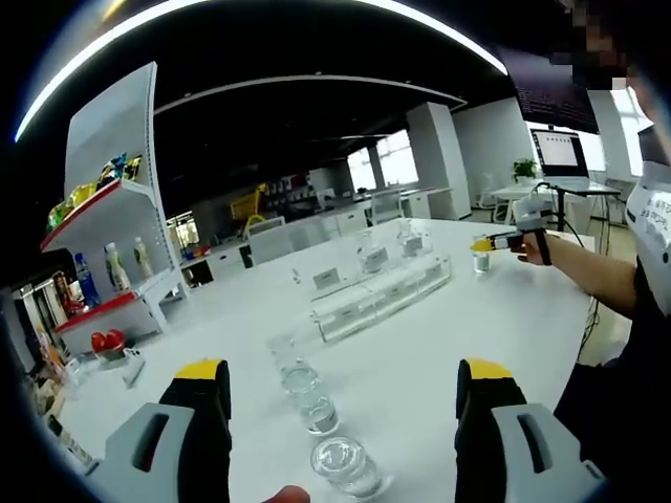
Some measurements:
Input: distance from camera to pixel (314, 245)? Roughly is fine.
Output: 130 centimeters
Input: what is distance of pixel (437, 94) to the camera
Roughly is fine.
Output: 321 centimeters
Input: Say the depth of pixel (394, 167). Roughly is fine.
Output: 529 centimeters
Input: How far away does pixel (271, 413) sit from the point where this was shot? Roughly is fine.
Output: 24 centimeters
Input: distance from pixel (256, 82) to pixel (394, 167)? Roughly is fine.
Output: 412 centimeters
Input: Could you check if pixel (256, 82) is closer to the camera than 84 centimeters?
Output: No
